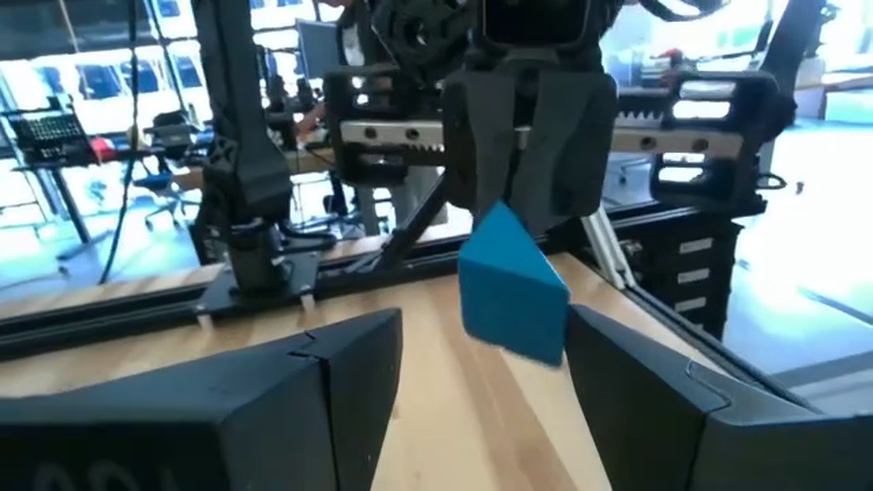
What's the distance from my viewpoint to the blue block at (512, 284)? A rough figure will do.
11 centimetres
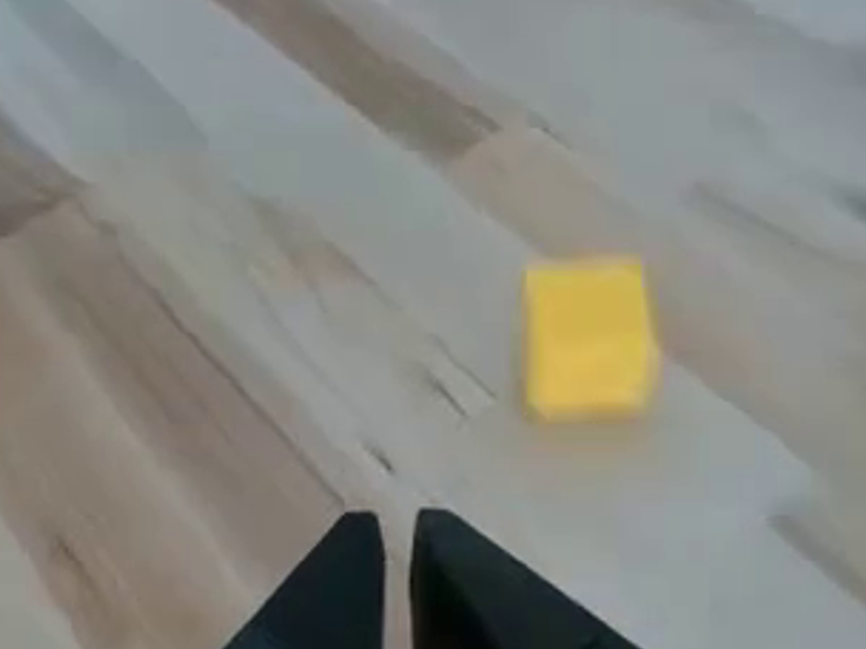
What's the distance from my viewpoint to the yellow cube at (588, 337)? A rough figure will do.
23 centimetres
